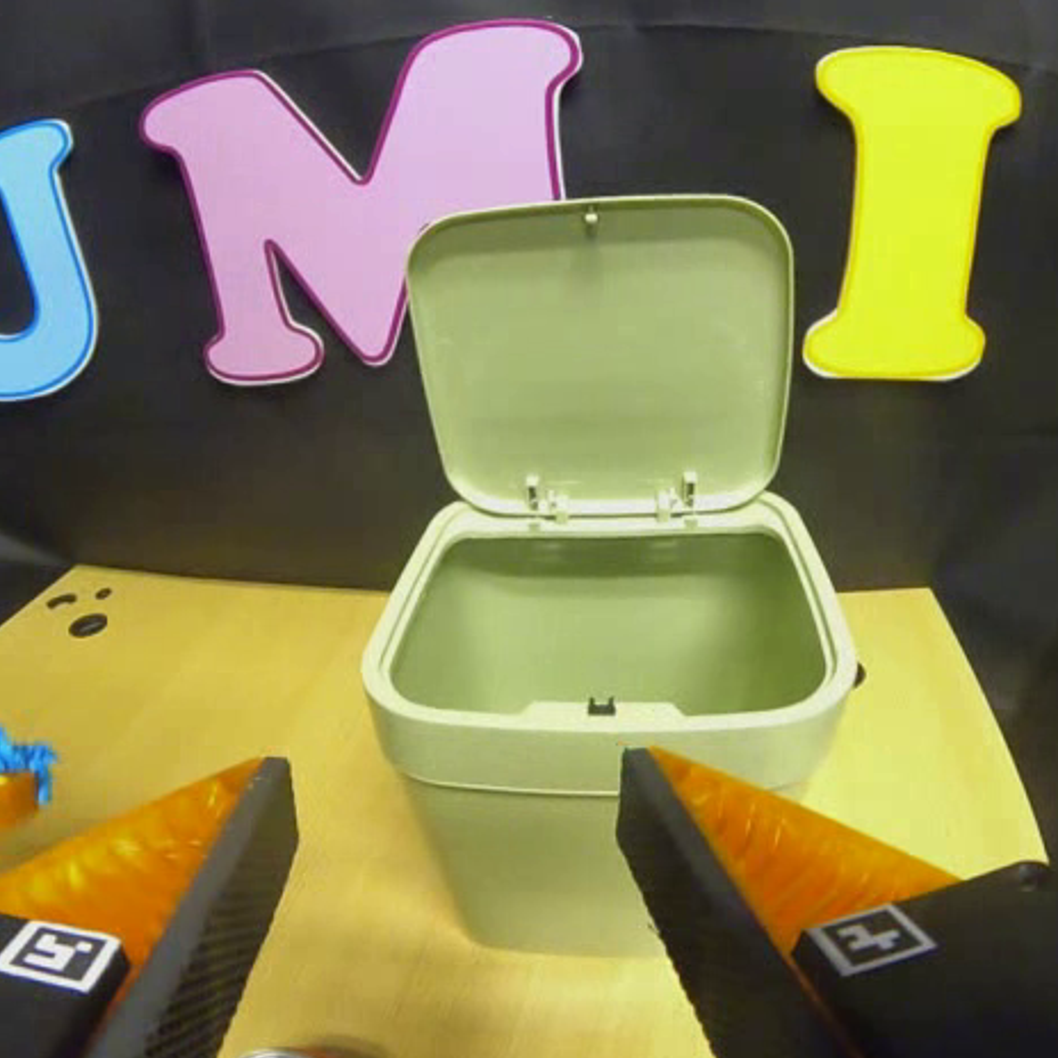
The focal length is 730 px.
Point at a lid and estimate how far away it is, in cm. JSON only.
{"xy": [591, 306], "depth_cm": 33.8}
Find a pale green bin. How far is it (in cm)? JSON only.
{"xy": [612, 609], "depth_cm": 43.2}
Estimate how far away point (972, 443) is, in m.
0.490
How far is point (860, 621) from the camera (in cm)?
59.3
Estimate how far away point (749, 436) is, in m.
0.353
